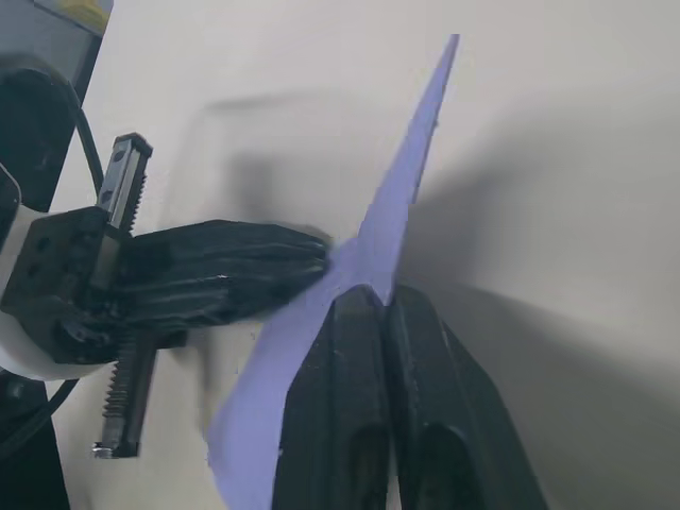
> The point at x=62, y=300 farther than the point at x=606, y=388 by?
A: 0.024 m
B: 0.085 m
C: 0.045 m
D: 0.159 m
C
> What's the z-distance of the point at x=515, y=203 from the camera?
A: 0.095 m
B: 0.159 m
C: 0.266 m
A
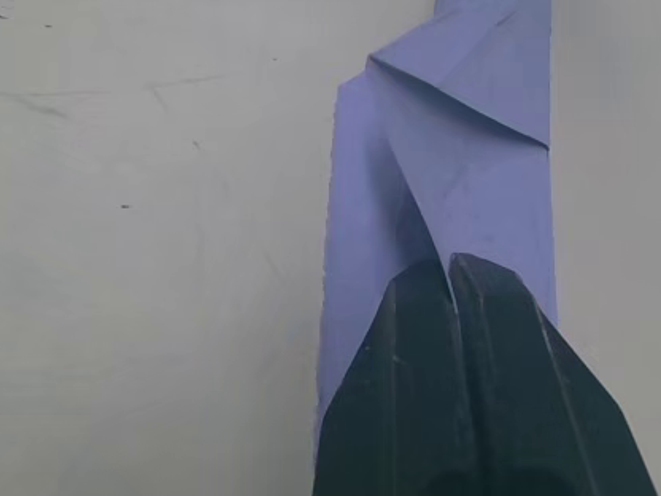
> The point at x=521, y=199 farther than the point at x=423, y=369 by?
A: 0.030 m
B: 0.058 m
B
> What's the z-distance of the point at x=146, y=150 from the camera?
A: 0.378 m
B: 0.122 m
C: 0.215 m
B
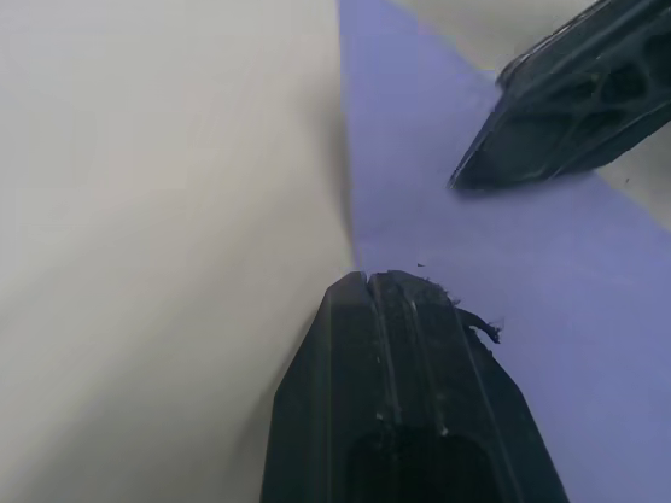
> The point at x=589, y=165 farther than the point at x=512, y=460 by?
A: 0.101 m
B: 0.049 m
B
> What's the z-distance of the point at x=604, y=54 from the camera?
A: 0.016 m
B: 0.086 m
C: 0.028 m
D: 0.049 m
B
